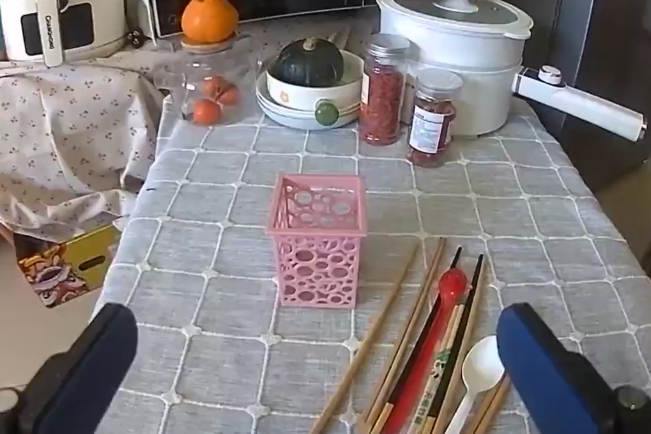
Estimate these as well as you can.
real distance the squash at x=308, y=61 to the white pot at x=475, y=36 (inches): 9
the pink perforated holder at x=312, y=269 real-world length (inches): 5
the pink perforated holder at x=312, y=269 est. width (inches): 3
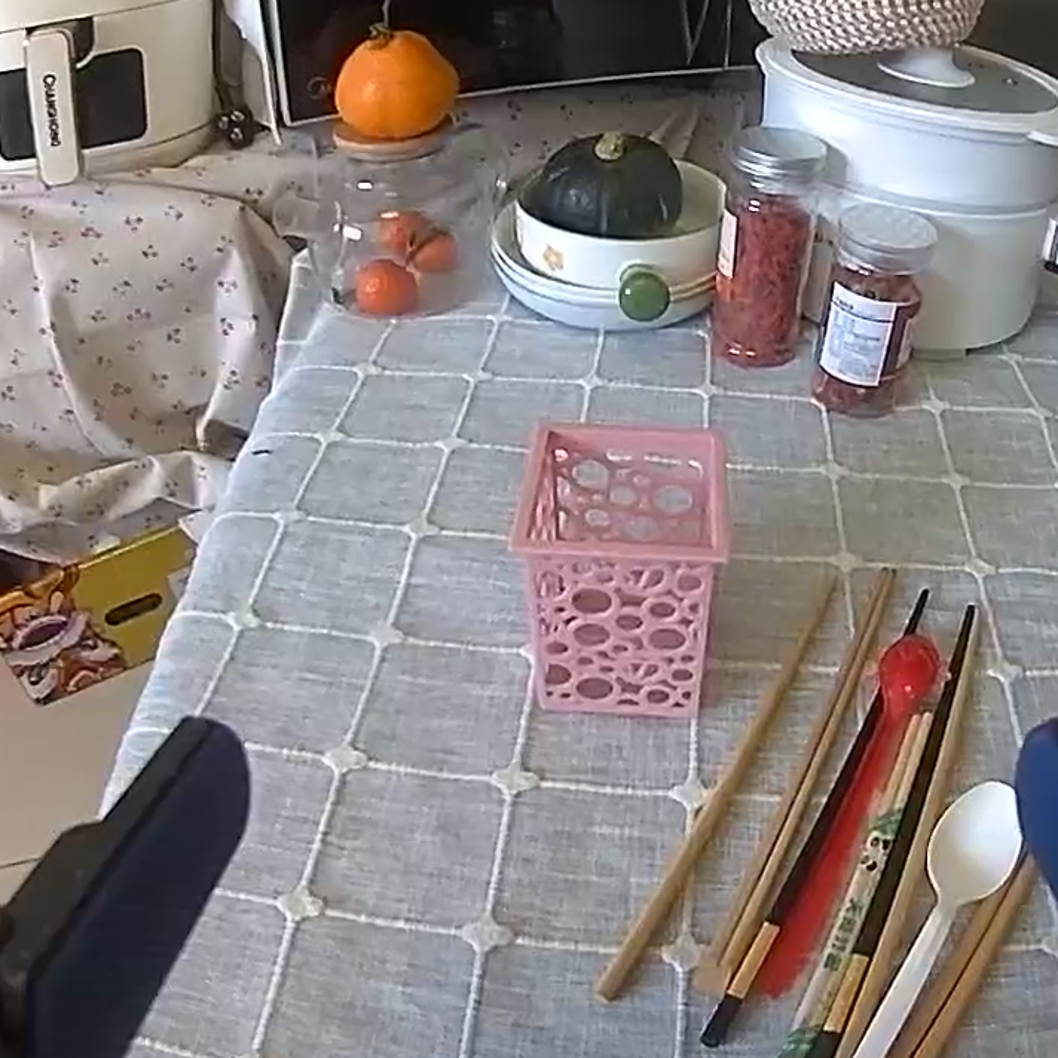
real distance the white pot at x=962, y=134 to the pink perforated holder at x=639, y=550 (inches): 13
